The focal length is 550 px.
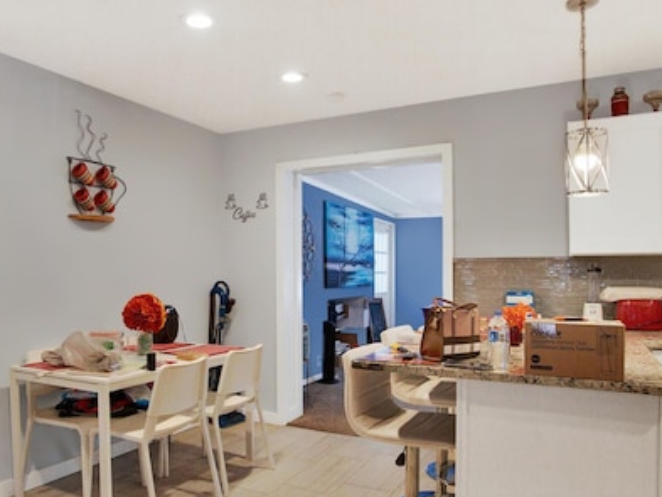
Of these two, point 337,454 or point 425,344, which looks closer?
point 425,344

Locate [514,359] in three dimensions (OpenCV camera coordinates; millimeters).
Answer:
(721, 446, 2247)

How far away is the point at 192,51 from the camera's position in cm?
307

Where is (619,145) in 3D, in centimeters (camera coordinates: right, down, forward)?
(163, -58, 336)

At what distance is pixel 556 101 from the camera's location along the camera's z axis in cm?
375

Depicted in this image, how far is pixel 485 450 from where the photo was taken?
1.97m

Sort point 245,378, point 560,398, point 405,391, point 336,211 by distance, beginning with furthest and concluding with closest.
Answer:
point 336,211, point 245,378, point 405,391, point 560,398

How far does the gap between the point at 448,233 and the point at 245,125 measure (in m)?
1.91

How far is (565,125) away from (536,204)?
20.4 inches

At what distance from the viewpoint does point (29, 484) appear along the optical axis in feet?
9.82

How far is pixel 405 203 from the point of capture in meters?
8.77

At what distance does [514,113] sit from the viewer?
3.85m

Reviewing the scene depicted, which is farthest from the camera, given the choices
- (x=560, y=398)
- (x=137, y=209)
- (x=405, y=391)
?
(x=137, y=209)

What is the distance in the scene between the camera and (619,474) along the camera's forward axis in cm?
181

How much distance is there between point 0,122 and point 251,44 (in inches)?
57.8

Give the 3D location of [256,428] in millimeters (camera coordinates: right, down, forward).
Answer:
(-592, 1432, 4247)

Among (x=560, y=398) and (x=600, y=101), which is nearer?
(x=560, y=398)

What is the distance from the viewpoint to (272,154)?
15.2 feet

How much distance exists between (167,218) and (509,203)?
246 centimetres

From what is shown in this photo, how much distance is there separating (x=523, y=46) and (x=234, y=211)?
2575 mm

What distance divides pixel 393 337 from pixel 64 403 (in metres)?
1.86

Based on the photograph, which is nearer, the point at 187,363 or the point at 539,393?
the point at 539,393

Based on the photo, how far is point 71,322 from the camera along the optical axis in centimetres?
332
